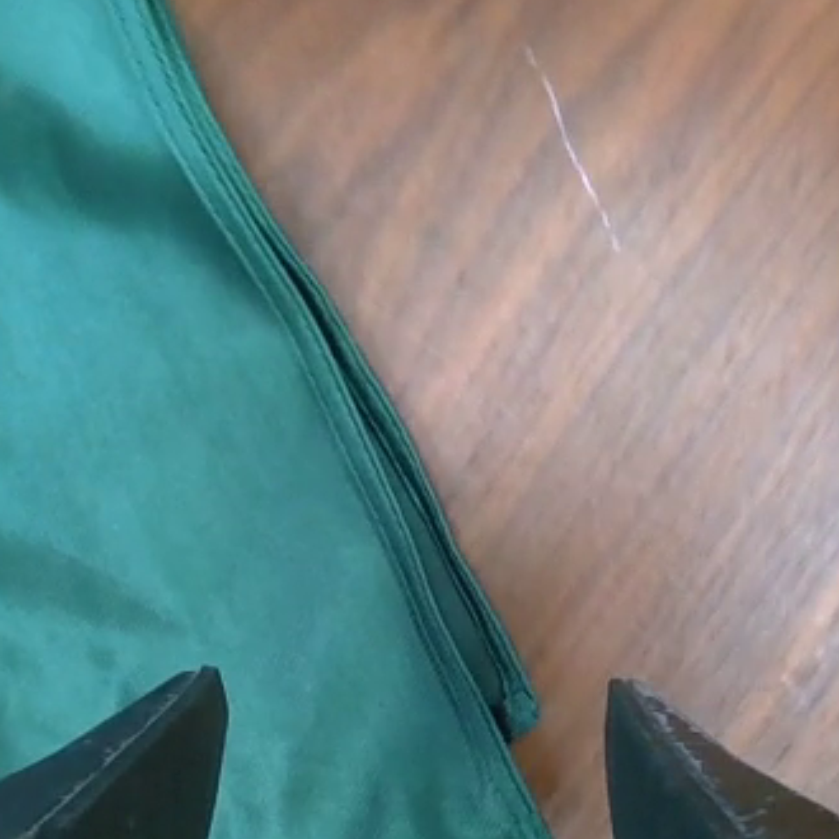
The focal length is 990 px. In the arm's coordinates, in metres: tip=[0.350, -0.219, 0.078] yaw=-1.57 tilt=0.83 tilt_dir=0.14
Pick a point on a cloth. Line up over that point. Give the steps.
Cloth: at (19, 438)
Where the gripper would land: (466, 648)
Gap right in the picture ≈ -0.100 m
Gap up in the picture ≈ 0.045 m
Picture right, in the arm's axes = (cos(yaw), sin(yaw)) = (cos(-1.57), sin(-1.57)) = (0.001, -1.000)
Picture up, in the arm's axes = (-sin(yaw), cos(yaw)) = (1.000, 0.001)
Move = gap right · picture right + gap up · picture up = -0.100 · (0.001, -1.000) + 0.045 · (1.000, 0.001) = (0.045, 0.100) m
Goal = tip + move = (0.350, -0.219) + (0.045, 0.100) = (0.395, -0.119) m
Distance to move = √(0.045² + 0.100²) = 0.110 m
Lined up before moving (within 0.02 m)? 0.110 ≥ 0.02, so no
